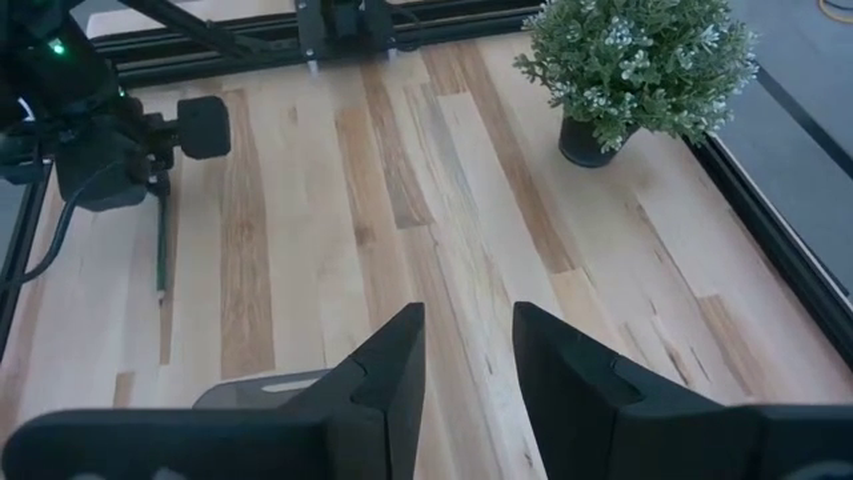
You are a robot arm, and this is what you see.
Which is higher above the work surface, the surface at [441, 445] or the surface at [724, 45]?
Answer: the surface at [724, 45]
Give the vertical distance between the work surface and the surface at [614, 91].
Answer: 13.6 centimeters
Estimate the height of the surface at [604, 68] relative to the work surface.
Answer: 15.7 centimeters
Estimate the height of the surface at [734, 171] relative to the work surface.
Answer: 1.5 centimeters
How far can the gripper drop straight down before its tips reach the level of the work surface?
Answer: 27.6 centimeters
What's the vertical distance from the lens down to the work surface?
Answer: 37.9 centimeters
